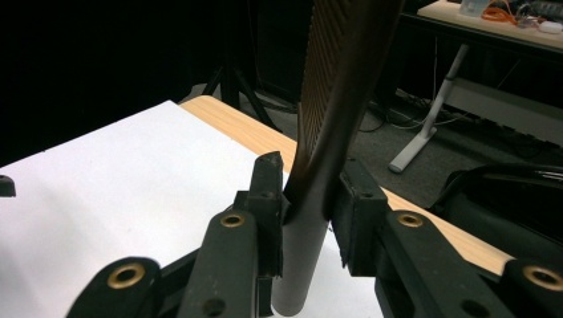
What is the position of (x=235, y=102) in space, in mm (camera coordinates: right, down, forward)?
(-263, -326, 1686)

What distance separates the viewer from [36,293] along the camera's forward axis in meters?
0.315

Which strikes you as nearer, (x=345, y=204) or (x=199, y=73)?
(x=345, y=204)

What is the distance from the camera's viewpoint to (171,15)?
121.5 centimetres

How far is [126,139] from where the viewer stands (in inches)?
20.45

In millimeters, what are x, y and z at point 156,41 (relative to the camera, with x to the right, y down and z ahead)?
(-515, -483, 1185)

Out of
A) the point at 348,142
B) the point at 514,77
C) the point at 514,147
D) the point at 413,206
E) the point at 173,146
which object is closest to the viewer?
the point at 348,142

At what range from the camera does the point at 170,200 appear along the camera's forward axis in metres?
0.420

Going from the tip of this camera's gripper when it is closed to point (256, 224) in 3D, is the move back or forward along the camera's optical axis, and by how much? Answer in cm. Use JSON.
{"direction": "back", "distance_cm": 3.5}

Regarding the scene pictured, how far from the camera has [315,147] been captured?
0.077 metres

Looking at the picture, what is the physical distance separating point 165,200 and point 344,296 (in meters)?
0.275

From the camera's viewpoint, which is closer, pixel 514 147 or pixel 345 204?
pixel 345 204

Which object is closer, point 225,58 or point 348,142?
point 348,142

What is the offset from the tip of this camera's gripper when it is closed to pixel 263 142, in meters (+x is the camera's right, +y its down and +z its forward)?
(-0.042, -0.038, 0.449)

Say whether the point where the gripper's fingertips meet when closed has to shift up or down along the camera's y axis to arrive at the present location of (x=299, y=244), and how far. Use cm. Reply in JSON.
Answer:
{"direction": "down", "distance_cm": 2.3}

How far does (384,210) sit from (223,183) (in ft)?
1.293

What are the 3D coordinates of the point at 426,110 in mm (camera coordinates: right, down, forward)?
(930, -305, 1831)

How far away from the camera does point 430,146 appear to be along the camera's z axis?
158.4 cm

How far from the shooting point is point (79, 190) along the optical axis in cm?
42.7

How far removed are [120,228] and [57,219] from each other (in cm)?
8.9

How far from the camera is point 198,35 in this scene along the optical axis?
1566 millimetres

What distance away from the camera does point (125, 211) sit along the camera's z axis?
0.403 meters

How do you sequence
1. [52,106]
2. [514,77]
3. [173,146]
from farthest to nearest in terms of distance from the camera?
[514,77] > [52,106] > [173,146]

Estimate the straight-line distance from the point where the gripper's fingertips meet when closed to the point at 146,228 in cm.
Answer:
34.1

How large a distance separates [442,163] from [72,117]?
5.361 ft

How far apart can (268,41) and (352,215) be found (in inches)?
66.73

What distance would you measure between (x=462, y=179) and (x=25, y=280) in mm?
611
